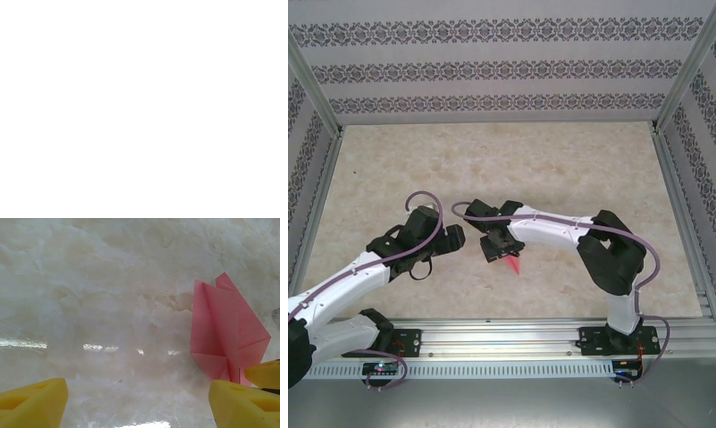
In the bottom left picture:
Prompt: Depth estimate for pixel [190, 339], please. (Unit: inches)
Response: 8.9 in

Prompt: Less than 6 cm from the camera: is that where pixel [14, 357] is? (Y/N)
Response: N

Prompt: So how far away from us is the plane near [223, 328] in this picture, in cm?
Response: 23.3 cm

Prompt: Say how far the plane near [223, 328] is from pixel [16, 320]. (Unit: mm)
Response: 241 mm

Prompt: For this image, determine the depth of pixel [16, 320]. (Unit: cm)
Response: 15.8 cm

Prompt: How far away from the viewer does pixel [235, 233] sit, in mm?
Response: 282 mm

